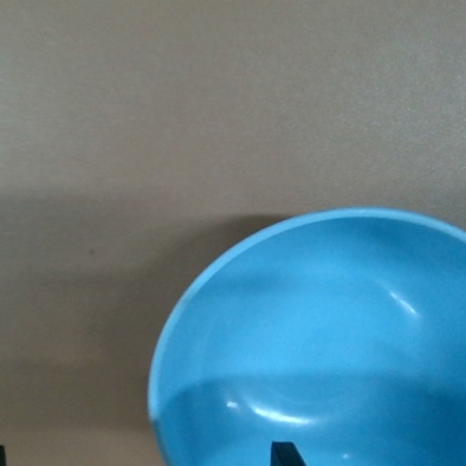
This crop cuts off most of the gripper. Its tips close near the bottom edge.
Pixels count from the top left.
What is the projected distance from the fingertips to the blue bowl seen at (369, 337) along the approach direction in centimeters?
4.6 centimetres

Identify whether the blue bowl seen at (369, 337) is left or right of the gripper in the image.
Right

